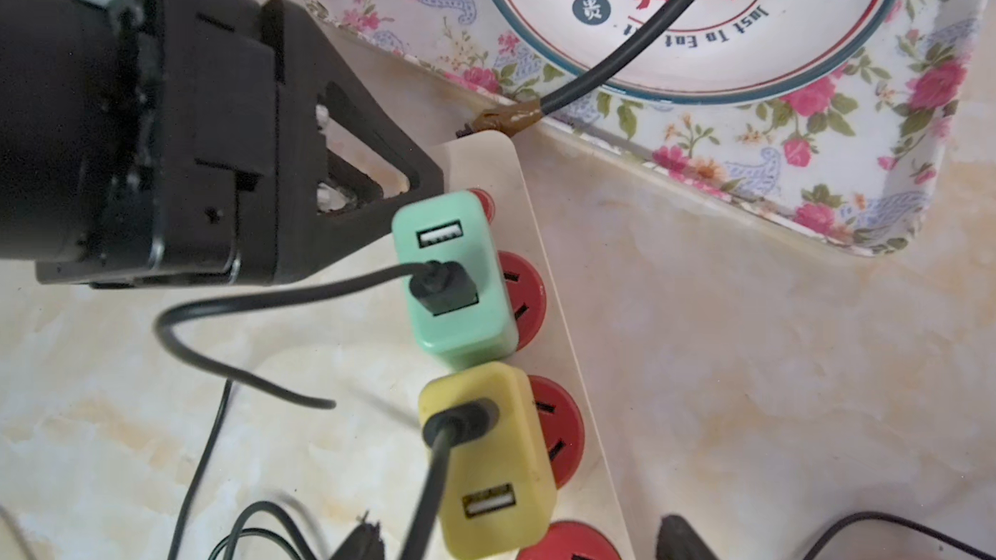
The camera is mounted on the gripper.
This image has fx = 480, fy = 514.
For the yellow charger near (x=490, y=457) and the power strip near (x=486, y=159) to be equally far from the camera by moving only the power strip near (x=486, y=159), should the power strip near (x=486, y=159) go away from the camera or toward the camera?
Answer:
toward the camera
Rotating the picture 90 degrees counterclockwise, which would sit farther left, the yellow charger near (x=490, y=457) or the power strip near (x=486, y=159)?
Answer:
the power strip
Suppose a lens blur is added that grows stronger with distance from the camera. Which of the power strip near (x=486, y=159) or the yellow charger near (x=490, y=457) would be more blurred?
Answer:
the power strip
